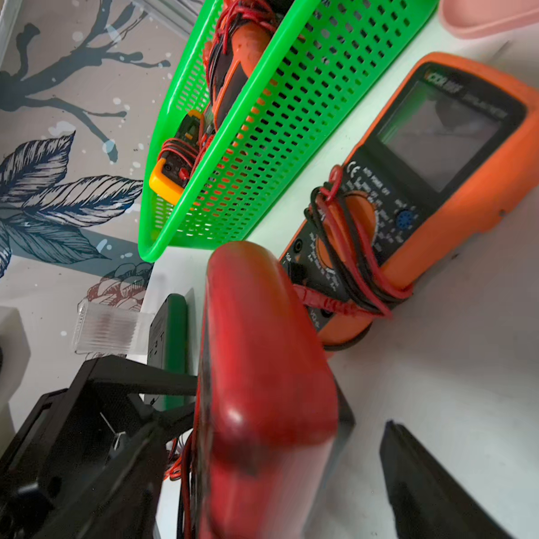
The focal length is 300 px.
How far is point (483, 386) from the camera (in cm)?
14.1
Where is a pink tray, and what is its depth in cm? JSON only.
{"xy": [470, 19], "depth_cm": 18.6}
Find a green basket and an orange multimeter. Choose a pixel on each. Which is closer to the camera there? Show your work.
Green basket: pixel (336, 43), depth: about 20.5 cm
Orange multimeter: pixel (461, 143), depth: about 13.3 cm
Depths: 13.3 < 20.5
Answer: orange multimeter
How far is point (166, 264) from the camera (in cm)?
57.1
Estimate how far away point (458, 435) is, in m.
0.144
